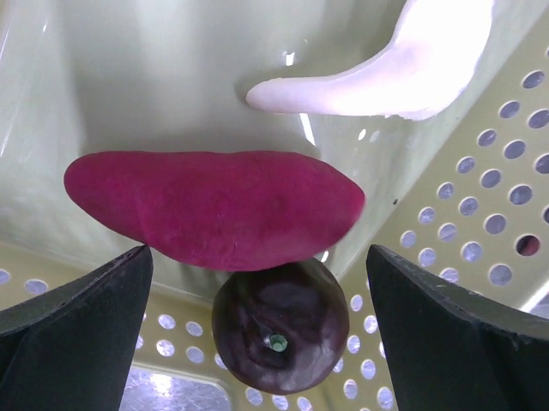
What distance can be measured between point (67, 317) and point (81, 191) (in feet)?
0.219

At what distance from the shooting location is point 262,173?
135 millimetres

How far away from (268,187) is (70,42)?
9.0cm

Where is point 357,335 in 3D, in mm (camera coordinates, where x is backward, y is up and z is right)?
(-193, -67, 43)

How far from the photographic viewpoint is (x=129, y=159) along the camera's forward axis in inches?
5.40

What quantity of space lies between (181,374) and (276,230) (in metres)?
0.082

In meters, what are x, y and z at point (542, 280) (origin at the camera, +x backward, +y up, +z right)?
(-0.133, -0.027, 0.095)

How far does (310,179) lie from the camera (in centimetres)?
13.9

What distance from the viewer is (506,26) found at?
6.79 inches

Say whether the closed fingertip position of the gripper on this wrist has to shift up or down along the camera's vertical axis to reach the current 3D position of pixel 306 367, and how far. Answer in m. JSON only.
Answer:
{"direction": "down", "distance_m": 0.047}

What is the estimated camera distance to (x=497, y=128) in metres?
0.169

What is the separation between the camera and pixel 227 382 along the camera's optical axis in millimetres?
170

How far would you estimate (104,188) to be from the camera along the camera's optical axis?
5.17 inches

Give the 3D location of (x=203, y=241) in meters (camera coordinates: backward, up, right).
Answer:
(-0.126, -0.012, -0.024)

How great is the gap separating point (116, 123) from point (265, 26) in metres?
0.072

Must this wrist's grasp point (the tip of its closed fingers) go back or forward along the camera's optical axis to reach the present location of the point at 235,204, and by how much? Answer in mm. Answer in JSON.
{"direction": "back", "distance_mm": 22}

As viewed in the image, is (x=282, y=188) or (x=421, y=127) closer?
(x=282, y=188)

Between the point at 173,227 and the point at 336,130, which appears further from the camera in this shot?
the point at 336,130

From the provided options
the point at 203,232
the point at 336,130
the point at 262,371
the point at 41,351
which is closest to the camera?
the point at 41,351

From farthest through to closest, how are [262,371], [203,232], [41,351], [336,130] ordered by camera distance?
[336,130]
[262,371]
[203,232]
[41,351]

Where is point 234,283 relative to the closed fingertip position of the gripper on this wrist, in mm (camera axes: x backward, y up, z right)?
(-10, -15, -11)

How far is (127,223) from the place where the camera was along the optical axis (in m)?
0.131

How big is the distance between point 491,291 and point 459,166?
2.43 inches

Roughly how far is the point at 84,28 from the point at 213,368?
0.151m

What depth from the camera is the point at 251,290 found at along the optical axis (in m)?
0.153

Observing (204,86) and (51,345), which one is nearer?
(51,345)

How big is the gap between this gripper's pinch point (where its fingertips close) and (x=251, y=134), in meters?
0.054
